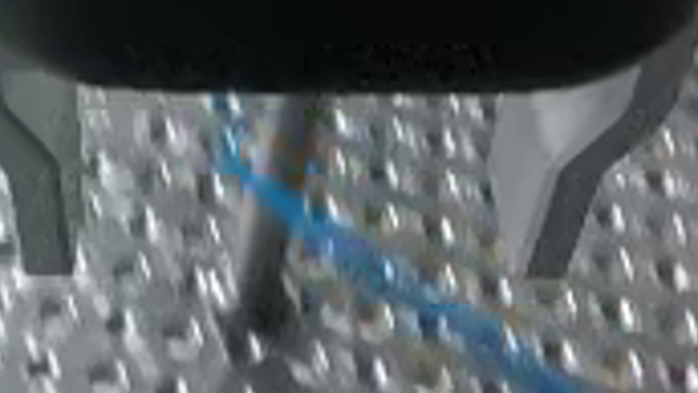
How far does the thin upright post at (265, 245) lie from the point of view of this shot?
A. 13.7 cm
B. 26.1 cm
B

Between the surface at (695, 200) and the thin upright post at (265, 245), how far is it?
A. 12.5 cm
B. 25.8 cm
A

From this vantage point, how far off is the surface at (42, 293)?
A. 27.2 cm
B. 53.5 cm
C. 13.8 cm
A

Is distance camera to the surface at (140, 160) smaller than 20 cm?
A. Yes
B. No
B

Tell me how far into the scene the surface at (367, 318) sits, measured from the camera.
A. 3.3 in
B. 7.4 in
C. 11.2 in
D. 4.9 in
C

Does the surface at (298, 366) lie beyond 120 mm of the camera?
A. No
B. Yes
B

